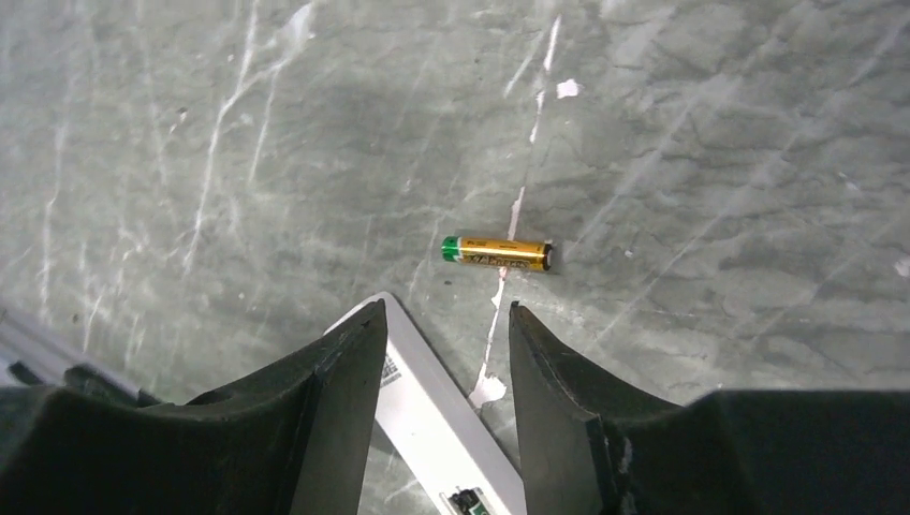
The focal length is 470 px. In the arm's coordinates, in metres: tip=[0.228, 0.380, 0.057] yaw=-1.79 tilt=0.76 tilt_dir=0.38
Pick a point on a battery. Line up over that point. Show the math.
Battery: at (475, 251)
Going straight down, the gripper lands at: (502, 276)
Gap right in the picture ~ -0.007 m
Gap up in the picture ~ 0.012 m
Picture right, in the arm's axes = (cos(yaw), sin(yaw)) = (cos(-1.79), sin(-1.79)) = (-0.217, -0.976)
Picture up, in the arm's axes = (-sin(yaw), cos(yaw)) = (0.976, -0.217)
Move = gap right * picture right + gap up * picture up = -0.007 * (-0.217, -0.976) + 0.012 * (0.976, -0.217) = (0.013, 0.004) m
Target = tip + move = (0.228, 0.380) + (0.013, 0.004) = (0.241, 0.384) m
Length of the move = sqrt(0.013**2 + 0.004**2) = 0.014 m
Lined up before moving (within 0.02 m)? 0.014 < 0.02, so yes
